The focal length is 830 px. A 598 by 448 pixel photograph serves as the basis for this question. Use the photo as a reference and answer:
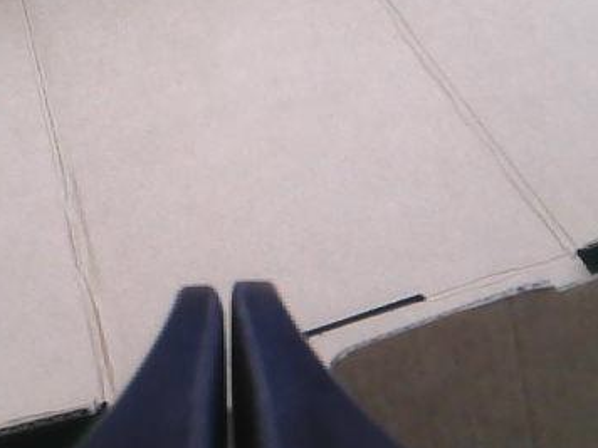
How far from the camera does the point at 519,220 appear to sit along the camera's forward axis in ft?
1.088

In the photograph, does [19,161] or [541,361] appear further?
[19,161]

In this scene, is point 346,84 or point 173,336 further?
point 346,84

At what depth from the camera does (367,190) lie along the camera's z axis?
34.2 centimetres

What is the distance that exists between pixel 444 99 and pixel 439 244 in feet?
0.260

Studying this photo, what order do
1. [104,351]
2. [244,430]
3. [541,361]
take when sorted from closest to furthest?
[244,430] → [541,361] → [104,351]

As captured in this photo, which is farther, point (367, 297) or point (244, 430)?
point (367, 297)

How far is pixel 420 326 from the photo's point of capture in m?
0.202

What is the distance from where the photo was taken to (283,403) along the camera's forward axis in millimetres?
87

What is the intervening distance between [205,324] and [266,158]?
254mm

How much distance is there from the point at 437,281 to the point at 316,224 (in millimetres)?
50

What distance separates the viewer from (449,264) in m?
0.320

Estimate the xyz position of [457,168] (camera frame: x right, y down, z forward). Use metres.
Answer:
(0.065, -0.023, 0.348)

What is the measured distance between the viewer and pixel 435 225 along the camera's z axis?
33.1 centimetres

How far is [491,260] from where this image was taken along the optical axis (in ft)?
1.052

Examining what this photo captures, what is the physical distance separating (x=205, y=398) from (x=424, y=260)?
240 millimetres

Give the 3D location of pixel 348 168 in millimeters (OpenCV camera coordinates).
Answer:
(21, -23, 349)

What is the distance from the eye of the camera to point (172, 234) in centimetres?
33.1

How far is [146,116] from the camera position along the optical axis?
37.3 centimetres

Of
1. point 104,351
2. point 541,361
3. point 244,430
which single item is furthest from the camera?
point 104,351

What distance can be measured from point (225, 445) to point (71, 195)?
256mm

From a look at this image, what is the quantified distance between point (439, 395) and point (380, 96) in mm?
192

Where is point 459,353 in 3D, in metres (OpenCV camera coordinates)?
(0.038, 0.030, 0.209)
